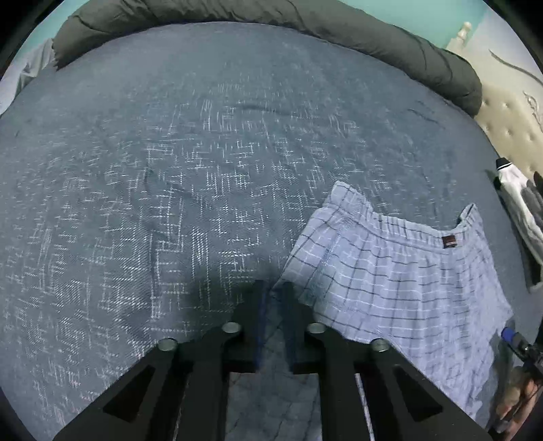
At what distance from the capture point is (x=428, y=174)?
0.704ft

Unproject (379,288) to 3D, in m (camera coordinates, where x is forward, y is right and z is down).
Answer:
(0.130, 0.074, 0.039)

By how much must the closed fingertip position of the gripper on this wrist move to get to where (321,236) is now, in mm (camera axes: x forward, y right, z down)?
(9, 33, -32)

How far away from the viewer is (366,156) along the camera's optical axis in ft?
0.620

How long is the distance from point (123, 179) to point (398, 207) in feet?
0.762

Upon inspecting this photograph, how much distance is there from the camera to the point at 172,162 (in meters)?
0.137

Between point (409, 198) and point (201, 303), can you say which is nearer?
point (201, 303)

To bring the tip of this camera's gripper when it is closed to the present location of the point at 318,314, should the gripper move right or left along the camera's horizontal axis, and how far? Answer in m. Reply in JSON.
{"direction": "right", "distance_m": 0.027}

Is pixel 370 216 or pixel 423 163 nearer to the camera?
pixel 370 216

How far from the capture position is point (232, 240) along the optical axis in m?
0.125

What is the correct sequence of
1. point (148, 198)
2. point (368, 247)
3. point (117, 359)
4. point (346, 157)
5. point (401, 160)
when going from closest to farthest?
point (117, 359), point (148, 198), point (368, 247), point (346, 157), point (401, 160)

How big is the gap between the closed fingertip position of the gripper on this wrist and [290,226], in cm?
4.1

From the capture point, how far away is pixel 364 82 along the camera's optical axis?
12.06 inches

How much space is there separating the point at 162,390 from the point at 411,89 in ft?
2.421

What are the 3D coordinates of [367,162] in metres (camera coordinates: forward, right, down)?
(0.186, 0.094, -0.069)

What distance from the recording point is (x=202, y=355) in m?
0.061

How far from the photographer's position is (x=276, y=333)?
109 millimetres

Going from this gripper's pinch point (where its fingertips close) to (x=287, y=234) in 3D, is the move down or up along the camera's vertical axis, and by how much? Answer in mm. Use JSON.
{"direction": "up", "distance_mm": 33}

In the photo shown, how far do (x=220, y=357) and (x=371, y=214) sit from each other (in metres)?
0.149

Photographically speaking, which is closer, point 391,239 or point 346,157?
point 391,239

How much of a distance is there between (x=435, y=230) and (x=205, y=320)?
21.9 cm

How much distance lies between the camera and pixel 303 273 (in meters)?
0.126

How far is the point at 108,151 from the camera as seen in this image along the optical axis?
128 millimetres

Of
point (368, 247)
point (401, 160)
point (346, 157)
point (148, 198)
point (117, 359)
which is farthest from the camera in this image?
point (401, 160)

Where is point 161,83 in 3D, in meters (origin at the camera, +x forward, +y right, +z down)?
(0.178, -0.133, -0.177)

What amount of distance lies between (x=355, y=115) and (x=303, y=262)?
0.210 meters

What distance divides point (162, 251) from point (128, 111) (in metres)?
0.162
